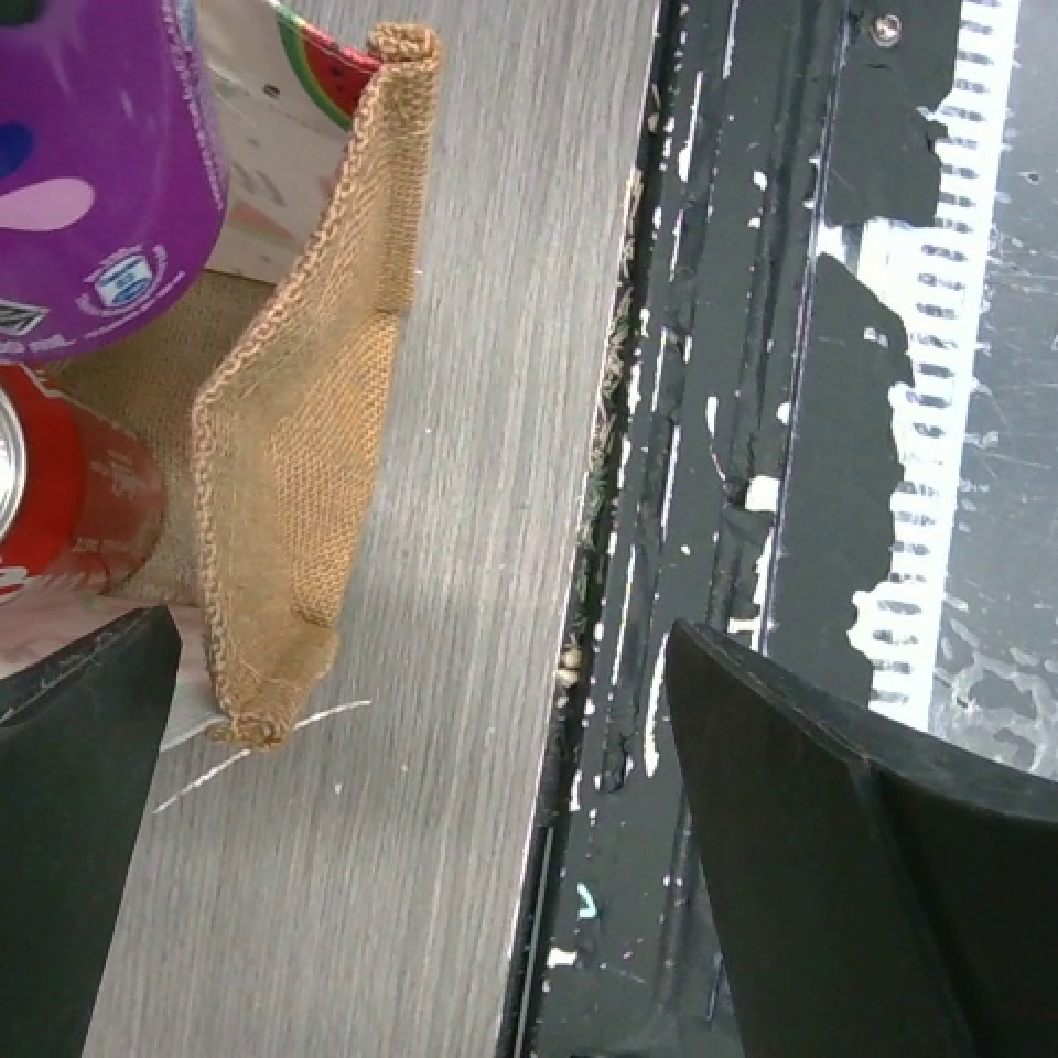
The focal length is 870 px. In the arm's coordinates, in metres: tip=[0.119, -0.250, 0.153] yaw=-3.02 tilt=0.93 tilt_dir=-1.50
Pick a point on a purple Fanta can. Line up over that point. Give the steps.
Purple Fanta can: at (3, 166)
Where the gripper would land: (391, 601)
Error right in the picture ≈ -0.052 m
Error up in the picture ≈ 0.055 m
Picture right, in the arm's axes = (cos(yaw), sin(yaw)) = (cos(-3.02), sin(-3.02)) = (-0.993, -0.121)
Picture up, in the arm's axes = (-sin(yaw), cos(yaw)) = (0.121, -0.993)
Move = error right × picture right + error up × picture up = -0.052 × (-0.993, -0.121) + 0.055 × (0.121, -0.993) = (0.058, -0.048) m
Goal = tip + move = (0.119, -0.250) + (0.058, -0.048) = (0.177, -0.298) m
Length of the move = √(0.058² + (-0.048)²) = 0.075 m
Lined up before moving (within 0.02 m)? 0.075 ≥ 0.02, so no
